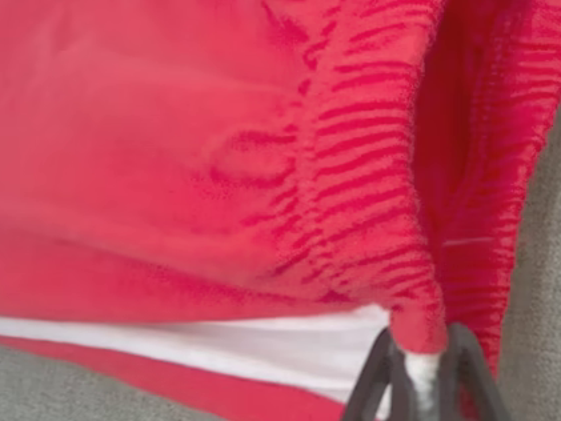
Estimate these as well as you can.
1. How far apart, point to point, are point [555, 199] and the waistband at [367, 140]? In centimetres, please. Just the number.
4.3
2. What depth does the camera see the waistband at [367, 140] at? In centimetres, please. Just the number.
10.3
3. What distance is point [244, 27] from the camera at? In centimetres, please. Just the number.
16.0
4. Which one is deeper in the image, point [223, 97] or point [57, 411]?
point [57, 411]
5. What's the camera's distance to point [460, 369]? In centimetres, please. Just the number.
8.7
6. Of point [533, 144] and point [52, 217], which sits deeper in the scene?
point [52, 217]
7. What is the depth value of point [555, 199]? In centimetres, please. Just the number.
11.9
